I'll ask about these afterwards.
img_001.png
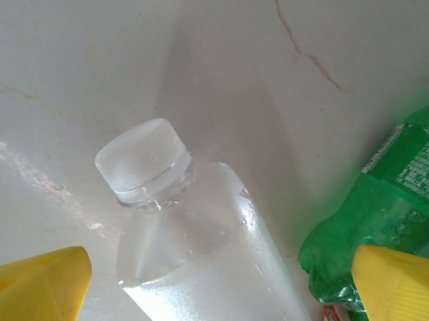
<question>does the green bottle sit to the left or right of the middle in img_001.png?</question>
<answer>right</answer>
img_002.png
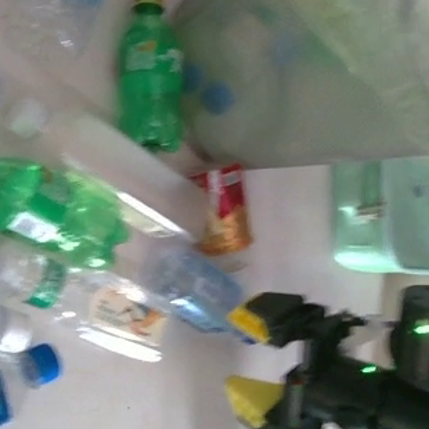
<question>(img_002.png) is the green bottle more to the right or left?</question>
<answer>left</answer>
